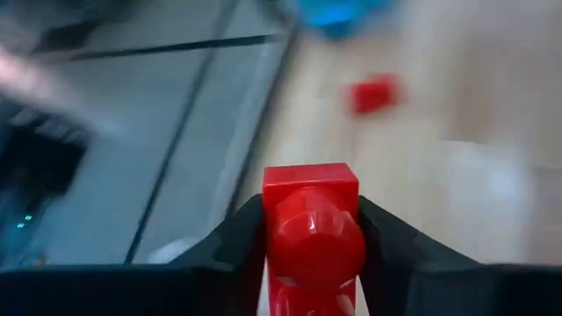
Q: camera to the spot at pixel column 133, row 137 distance pls
A: The spot at pixel column 133, row 137 sits 205 cm from the camera.
Q: How far into the scene is the spot at pixel column 320, row 180, counting from the camera?
A: The estimated depth of the spot at pixel column 320, row 180 from the camera is 9 cm.
Q: does the spot at pixel column 190, row 132 sit further than 90 cm away from the lens
Yes or no?
A: Yes.
Q: What's nearer the camera in this picture, the spot at pixel column 391, row 146 or the spot at pixel column 271, row 118?
A: Out of the spot at pixel column 391, row 146 and the spot at pixel column 271, row 118, closest to the camera is the spot at pixel column 391, row 146.
Q: How far away from the viewer does the spot at pixel column 346, row 132 sit?
A: The spot at pixel column 346, row 132 is at a depth of 37 cm.
